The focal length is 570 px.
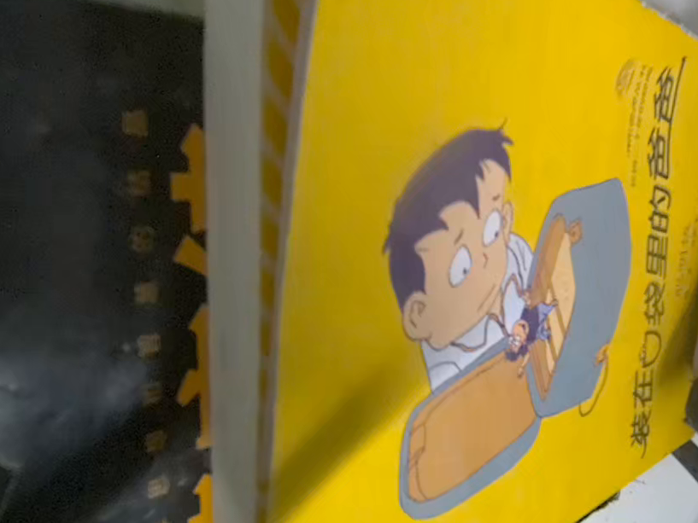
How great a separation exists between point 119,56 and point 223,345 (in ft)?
0.14

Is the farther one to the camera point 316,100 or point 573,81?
point 573,81

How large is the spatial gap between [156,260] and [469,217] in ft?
0.18

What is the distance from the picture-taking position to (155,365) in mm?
98

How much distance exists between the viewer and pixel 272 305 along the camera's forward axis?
8.8 cm

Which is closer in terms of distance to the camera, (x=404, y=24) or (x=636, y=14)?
(x=404, y=24)

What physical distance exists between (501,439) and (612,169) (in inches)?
2.82

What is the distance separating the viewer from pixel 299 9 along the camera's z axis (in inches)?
3.15

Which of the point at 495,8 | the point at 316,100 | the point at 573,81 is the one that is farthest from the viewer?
the point at 573,81

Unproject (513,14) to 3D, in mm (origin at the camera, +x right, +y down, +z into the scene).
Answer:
(32, -43, 109)

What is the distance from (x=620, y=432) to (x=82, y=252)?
16.7cm

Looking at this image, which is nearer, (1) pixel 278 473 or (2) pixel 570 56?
(1) pixel 278 473

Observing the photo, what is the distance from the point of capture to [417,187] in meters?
0.10

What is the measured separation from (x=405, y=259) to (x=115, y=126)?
48 mm

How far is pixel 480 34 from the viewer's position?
0.342 feet

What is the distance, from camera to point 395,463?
0.11m

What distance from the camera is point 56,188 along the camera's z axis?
0.08 meters

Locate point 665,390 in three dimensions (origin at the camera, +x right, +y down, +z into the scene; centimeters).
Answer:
(11.8, 4.5, 19.9)

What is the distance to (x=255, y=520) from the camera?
9.3 centimetres

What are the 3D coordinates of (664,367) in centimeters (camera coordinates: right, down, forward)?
(11.5, 3.6, 19.5)

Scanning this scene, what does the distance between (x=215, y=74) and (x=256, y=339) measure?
3.7 cm

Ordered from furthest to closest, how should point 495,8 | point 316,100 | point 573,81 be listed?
point 573,81 > point 495,8 > point 316,100

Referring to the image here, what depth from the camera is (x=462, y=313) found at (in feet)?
0.37
